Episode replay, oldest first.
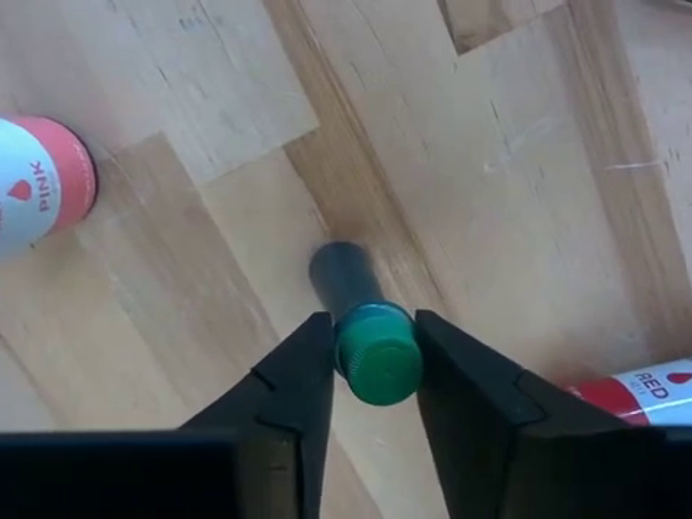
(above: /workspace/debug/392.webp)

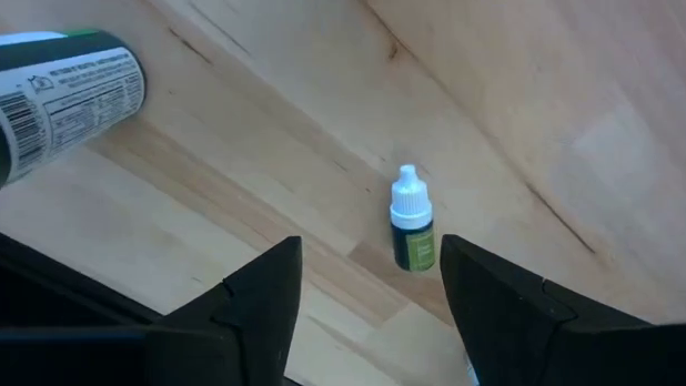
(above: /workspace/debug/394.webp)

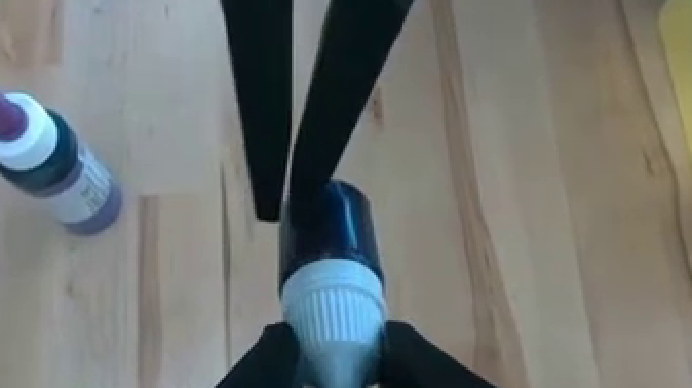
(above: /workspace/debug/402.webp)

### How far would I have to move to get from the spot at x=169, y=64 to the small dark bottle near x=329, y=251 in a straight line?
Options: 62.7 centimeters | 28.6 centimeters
28.6 centimeters

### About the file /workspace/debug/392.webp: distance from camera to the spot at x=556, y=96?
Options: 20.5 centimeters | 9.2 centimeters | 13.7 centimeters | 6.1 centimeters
13.7 centimeters

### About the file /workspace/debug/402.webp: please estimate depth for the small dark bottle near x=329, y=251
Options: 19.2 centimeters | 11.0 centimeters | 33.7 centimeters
11.0 centimeters

